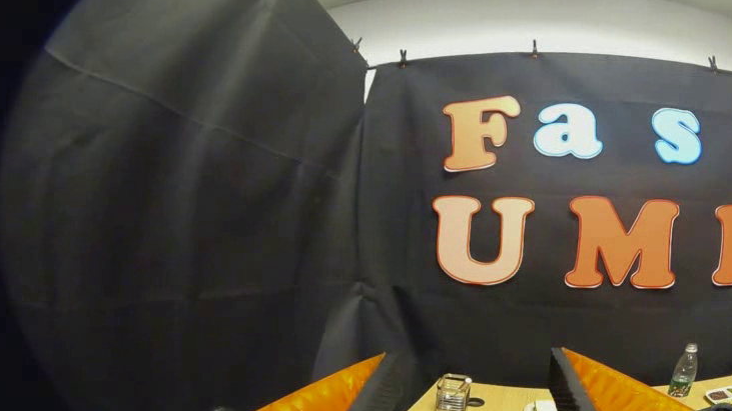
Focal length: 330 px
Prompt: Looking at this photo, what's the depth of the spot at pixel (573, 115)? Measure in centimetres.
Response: 85.5 cm from the camera.

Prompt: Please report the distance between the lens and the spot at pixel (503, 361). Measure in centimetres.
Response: It's roughly 83.7 cm from the lens.

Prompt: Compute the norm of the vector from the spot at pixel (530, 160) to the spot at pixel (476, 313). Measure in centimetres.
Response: Roughly 58.5 cm.

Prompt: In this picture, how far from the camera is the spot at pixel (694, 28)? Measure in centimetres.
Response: Looks like 80.6 cm.

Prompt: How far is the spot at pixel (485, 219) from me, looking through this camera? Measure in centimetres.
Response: The depth is 93.6 cm.

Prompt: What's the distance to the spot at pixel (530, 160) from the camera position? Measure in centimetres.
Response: I'd say 90.5 cm.

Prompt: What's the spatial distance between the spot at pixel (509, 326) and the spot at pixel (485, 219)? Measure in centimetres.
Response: I get 39.5 cm.

